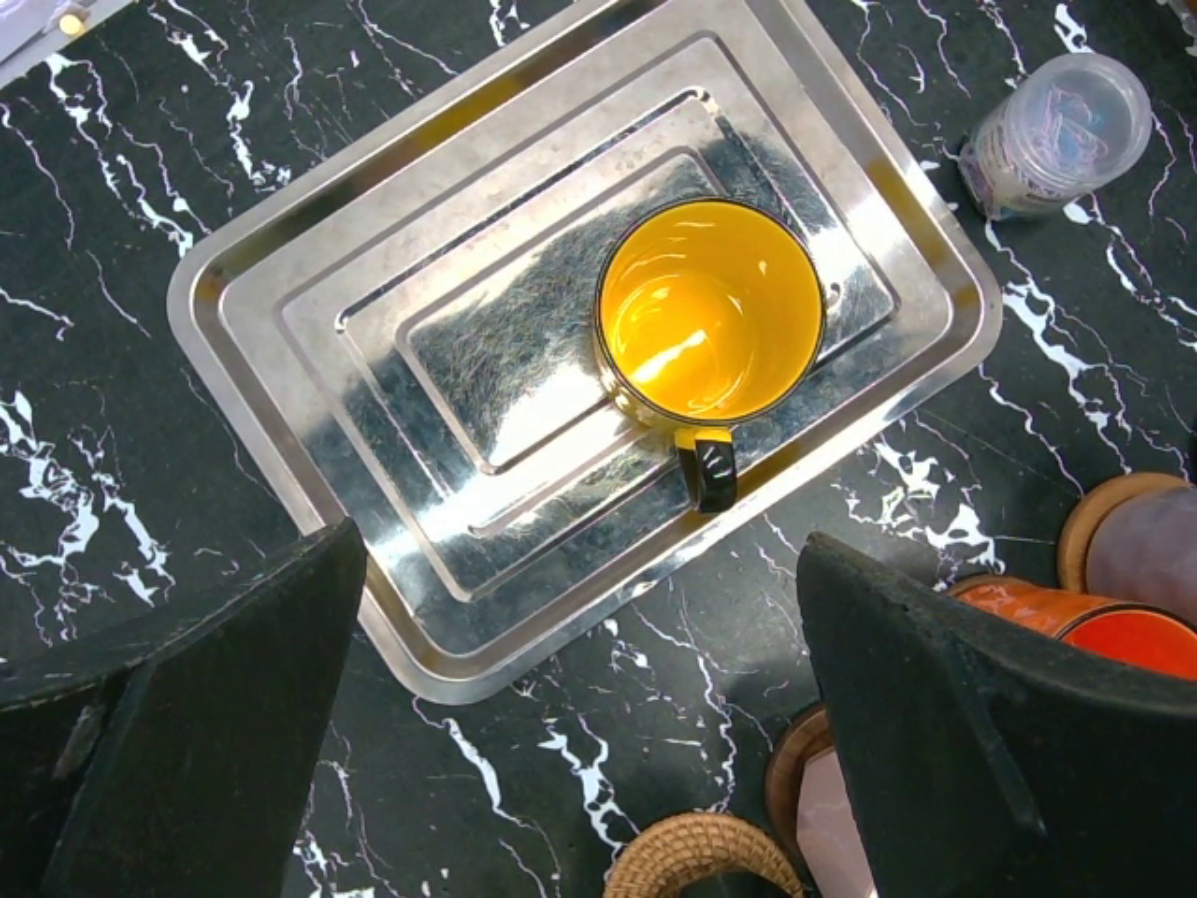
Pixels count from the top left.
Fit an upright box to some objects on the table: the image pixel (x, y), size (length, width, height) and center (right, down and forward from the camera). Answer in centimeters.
- clear plastic jar: [1078, 122], [6.0, 5.7, 5.6], [21.0, -14.2, 34.9] cm

